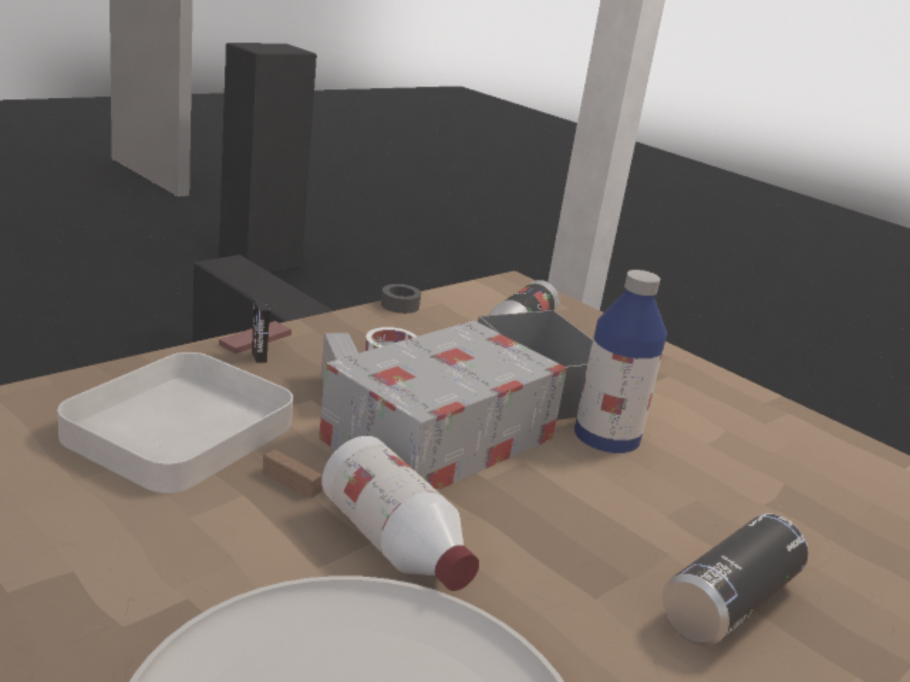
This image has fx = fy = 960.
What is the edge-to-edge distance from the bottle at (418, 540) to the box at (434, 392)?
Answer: 0.007 m
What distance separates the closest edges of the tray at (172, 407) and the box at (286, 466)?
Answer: 0.028 m
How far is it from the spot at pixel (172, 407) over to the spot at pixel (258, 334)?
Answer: 0.128 m
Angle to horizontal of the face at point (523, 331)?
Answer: 90 degrees
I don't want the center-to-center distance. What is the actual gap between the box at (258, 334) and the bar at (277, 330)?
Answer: 0.008 m
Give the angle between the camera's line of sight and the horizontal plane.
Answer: 24 degrees
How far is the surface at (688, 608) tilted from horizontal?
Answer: 90 degrees
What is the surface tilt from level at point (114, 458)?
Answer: 90 degrees
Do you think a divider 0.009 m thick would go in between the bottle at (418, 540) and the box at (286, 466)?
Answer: Yes
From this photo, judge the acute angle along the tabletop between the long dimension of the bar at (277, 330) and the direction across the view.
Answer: 52 degrees
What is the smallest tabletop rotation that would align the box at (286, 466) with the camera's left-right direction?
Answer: 34 degrees
